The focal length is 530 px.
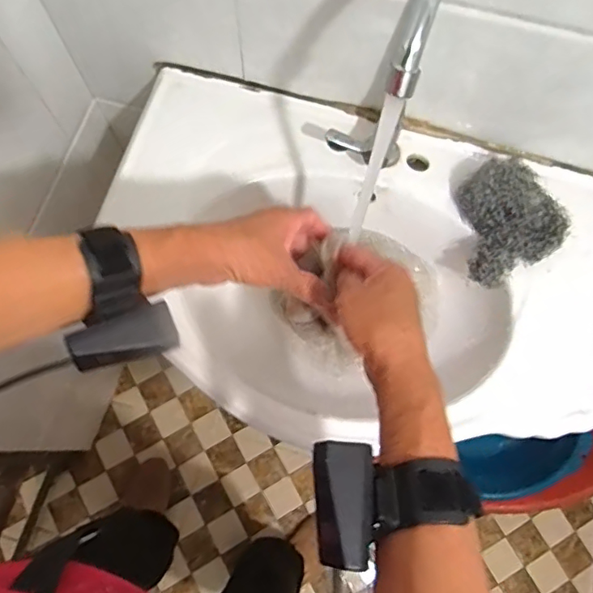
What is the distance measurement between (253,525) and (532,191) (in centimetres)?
94.8

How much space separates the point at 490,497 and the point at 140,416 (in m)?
0.817

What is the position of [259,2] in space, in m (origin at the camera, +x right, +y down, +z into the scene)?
(-0.038, -0.304, 0.553)

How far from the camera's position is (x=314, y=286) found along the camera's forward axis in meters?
0.448

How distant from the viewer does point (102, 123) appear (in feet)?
2.837

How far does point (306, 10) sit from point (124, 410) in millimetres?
1020

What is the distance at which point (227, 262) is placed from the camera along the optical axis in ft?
1.344

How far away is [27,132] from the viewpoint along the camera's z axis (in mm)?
665

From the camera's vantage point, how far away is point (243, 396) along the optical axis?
55.0cm

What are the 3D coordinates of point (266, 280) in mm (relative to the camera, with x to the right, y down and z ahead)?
(-24, -12, 421)

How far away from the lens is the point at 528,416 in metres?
0.570

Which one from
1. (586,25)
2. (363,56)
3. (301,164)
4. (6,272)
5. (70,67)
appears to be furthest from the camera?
(70,67)

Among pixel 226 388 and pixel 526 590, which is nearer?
pixel 226 388

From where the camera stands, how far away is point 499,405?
0.571 meters

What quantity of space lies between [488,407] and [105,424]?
975 mm

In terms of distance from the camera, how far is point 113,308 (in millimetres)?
364

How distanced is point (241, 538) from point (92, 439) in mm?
408

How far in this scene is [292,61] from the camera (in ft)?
2.050

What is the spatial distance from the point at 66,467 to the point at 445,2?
1199 millimetres

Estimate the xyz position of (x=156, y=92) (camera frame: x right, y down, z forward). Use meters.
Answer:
(-0.181, -0.263, 0.691)

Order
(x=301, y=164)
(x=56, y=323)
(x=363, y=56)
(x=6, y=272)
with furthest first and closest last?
(x=301, y=164) > (x=363, y=56) > (x=56, y=323) > (x=6, y=272)

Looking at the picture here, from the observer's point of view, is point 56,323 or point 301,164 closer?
point 56,323
